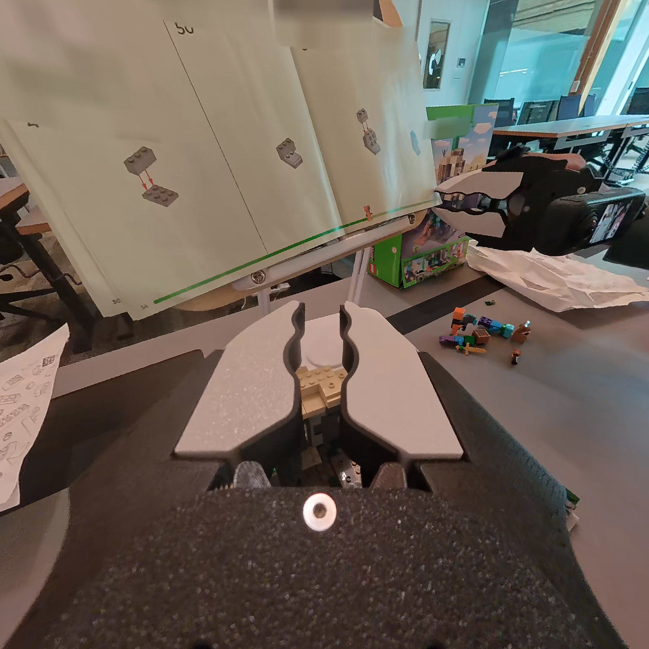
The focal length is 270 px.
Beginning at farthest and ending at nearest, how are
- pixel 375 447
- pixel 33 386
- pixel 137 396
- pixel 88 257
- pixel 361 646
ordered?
pixel 137 396
pixel 33 386
pixel 88 257
pixel 375 447
pixel 361 646

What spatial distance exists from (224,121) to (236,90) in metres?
0.025

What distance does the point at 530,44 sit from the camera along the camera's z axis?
4.451 m

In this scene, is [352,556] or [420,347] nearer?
[352,556]

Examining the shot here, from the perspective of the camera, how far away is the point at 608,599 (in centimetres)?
18.4

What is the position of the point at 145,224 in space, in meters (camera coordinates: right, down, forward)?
(-0.110, -0.061, 0.167)

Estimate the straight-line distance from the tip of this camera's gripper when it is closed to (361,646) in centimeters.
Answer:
12.0

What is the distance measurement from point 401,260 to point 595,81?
21.456 ft

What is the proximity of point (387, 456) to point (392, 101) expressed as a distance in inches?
13.37

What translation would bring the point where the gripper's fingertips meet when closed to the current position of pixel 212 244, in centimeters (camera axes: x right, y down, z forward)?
(-7.5, -4.5, 4.1)

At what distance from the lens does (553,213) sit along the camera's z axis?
21.3cm

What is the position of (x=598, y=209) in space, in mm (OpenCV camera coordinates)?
(198, -83, 197)

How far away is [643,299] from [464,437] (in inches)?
22.84

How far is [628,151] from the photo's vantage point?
4.144 metres

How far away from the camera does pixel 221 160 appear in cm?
18.1

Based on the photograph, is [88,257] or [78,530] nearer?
[78,530]

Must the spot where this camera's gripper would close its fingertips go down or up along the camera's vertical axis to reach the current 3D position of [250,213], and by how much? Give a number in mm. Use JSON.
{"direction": "up", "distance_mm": 70}

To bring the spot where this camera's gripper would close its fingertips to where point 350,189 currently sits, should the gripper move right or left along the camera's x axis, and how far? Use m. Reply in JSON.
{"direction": "right", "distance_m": 0.024}

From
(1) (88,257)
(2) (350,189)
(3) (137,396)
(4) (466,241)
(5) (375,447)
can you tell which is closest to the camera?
(5) (375,447)

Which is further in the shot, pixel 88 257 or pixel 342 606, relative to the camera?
pixel 88 257

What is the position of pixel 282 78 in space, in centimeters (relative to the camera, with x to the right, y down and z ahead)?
(-3.2, -18.4, 20.4)

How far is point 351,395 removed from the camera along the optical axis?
77 mm

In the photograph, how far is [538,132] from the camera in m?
2.353

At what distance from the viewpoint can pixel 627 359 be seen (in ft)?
1.151

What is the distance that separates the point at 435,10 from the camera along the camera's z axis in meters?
4.044

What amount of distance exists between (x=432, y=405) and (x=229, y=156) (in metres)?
0.197

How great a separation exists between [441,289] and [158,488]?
52.4 cm
